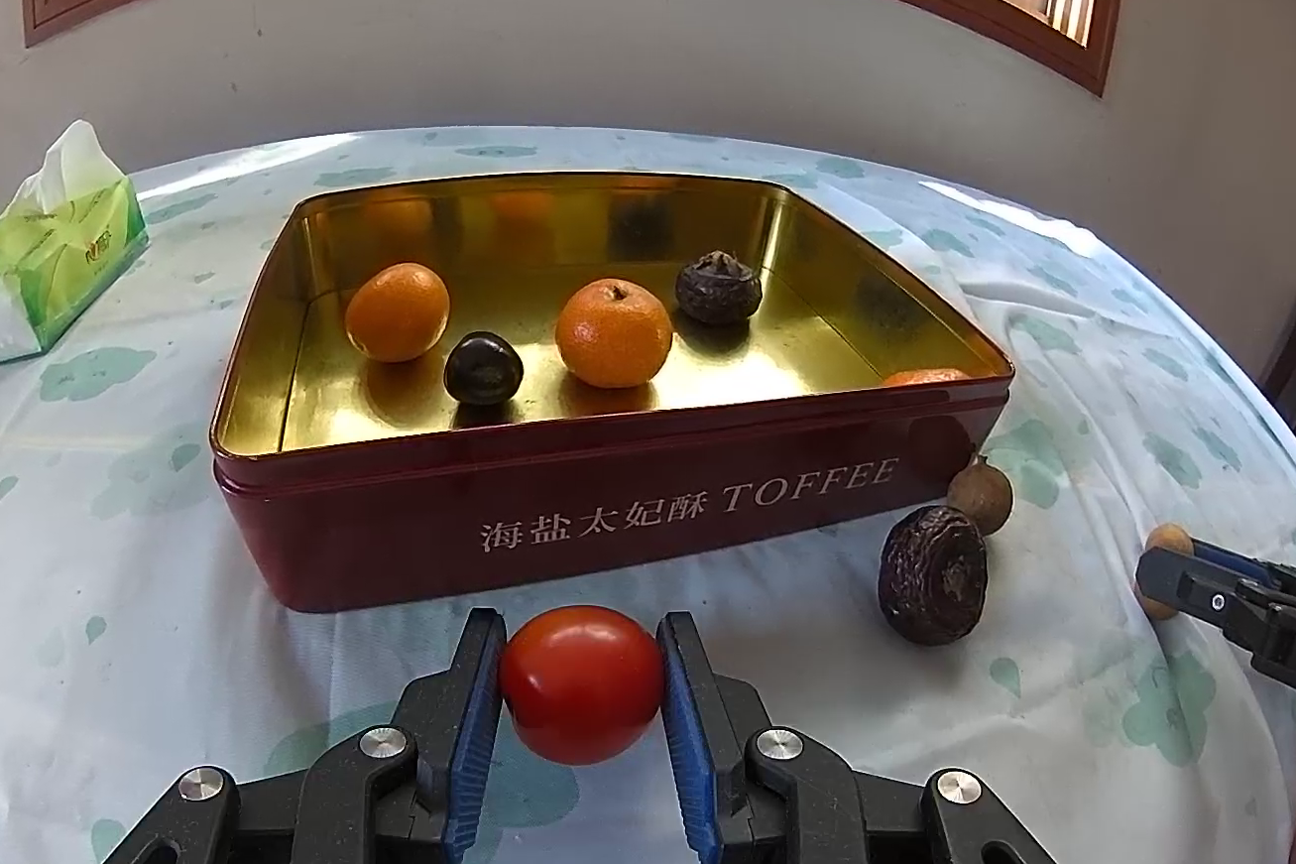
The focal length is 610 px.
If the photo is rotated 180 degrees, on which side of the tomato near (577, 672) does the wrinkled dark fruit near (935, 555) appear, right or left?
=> left
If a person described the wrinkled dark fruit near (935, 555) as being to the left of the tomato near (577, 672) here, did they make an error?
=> yes
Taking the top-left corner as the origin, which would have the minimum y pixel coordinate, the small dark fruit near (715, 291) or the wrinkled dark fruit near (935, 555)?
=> the small dark fruit
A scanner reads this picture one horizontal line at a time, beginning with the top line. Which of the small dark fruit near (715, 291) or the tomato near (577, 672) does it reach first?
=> the small dark fruit
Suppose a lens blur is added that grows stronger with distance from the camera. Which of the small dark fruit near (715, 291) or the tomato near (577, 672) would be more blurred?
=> the small dark fruit
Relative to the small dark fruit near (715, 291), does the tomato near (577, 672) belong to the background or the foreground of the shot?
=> the foreground
